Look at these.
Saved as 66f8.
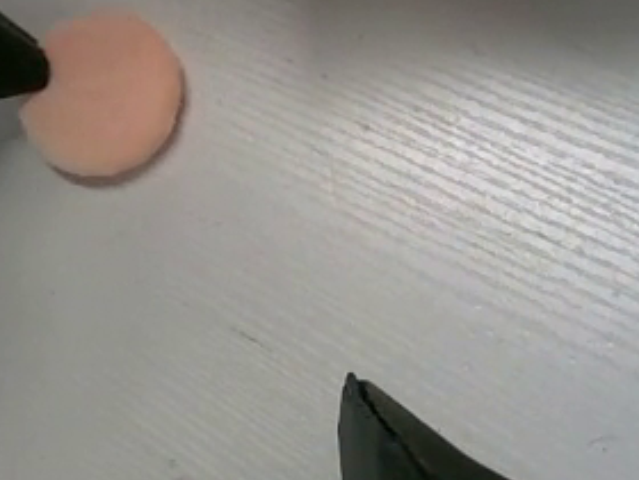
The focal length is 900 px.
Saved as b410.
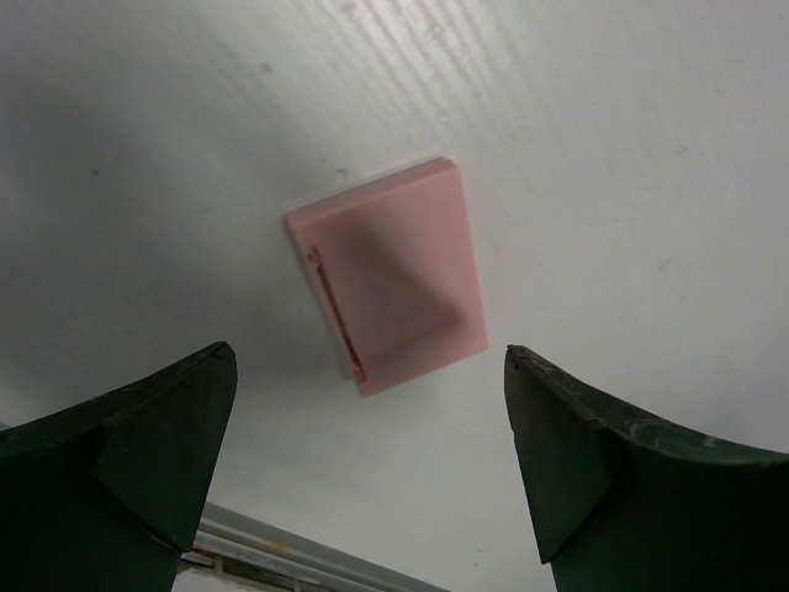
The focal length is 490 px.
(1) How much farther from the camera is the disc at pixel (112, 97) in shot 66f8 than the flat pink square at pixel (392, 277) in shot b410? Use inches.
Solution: 6.5 inches
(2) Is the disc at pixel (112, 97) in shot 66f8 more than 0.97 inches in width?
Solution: yes
